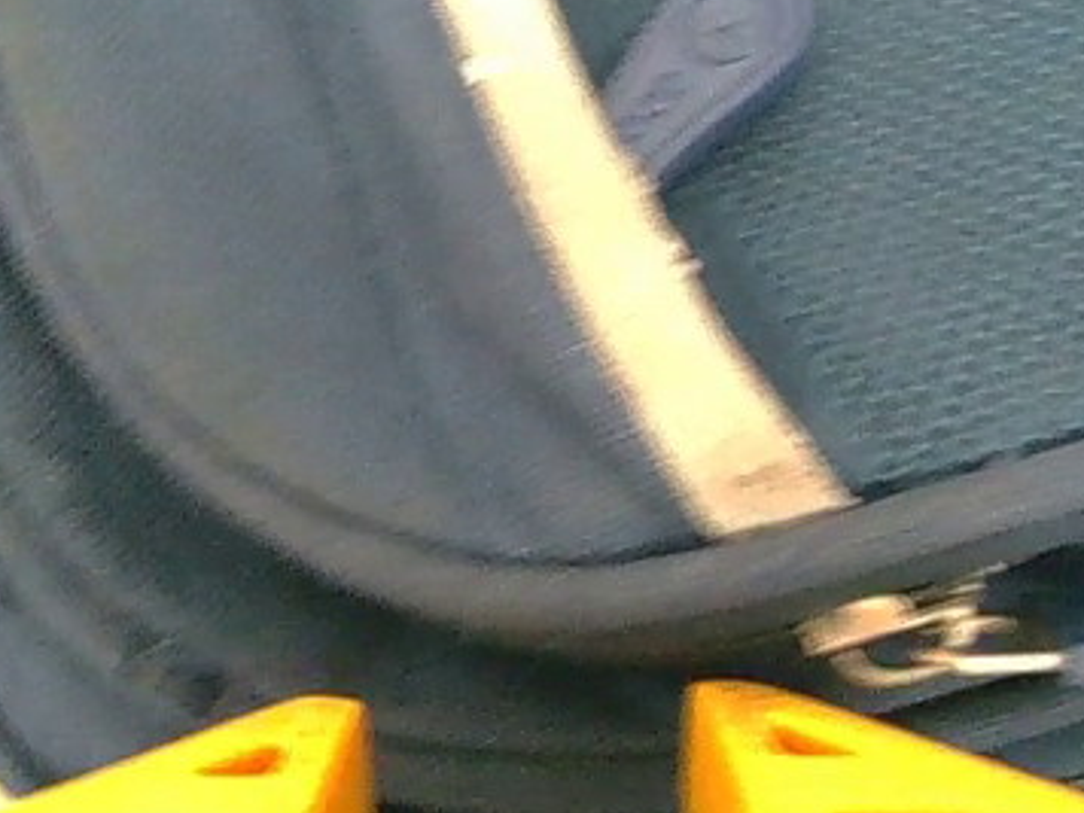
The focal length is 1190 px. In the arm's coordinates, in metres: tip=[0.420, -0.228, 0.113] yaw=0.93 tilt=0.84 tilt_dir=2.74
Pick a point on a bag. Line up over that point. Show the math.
Bag: pixel (159, 196)
Spot straight below the gripper: (537, 742)
Offset right in the image ≈ -0.031 m
Offset up in the image ≈ 0.047 m
Image right, in the arm's axes = (cos(yaw), sin(yaw)) = (cos(0.93), sin(0.93)) = (0.598, 0.802)
Image up, in the arm's axes = (-sin(yaw), cos(yaw)) = (-0.802, 0.598)
Move = offset right × image right + offset up × image up = -0.031 × (0.598, 0.802) + 0.047 × (-0.802, 0.598) = (-0.056, 0.003) m
Target = tip + move = (0.420, -0.228) + (-0.056, 0.003) = (0.364, -0.225) m
Distance to move = √((-0.056)² + 0.003²) = 0.056 m
Lined up before moving (within 0.02 m)? 0.056 ≥ 0.02, so no
